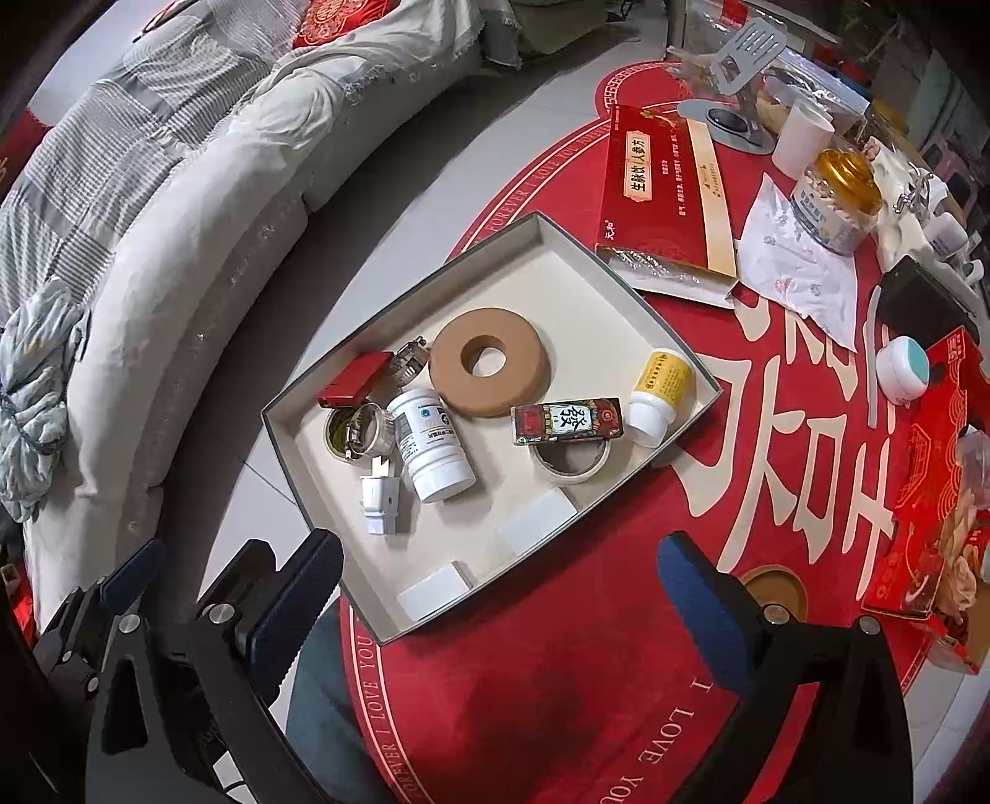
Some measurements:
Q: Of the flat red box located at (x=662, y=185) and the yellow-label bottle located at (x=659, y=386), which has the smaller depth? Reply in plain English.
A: Of the flat red box located at (x=662, y=185) and the yellow-label bottle located at (x=659, y=386), the lower depth value goes to the yellow-label bottle.
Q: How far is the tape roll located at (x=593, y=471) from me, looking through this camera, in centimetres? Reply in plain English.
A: The camera sees the tape roll located at (x=593, y=471) at a depth of 22.7cm.
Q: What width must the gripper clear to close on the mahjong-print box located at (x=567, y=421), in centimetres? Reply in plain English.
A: To fit around the mahjong-print box located at (x=567, y=421), the fingers should spread 2.5cm.
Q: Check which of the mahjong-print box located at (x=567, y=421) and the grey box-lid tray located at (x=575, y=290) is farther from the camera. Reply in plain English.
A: As for the mahjong-print box located at (x=567, y=421) and the grey box-lid tray located at (x=575, y=290), the farther away is the grey box-lid tray.
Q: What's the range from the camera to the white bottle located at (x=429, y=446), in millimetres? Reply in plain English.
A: The white bottle located at (x=429, y=446) is at a depth of 233mm.
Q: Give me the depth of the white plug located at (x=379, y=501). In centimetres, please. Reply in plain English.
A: The camera is separated from the white plug located at (x=379, y=501) by 23.8cm.
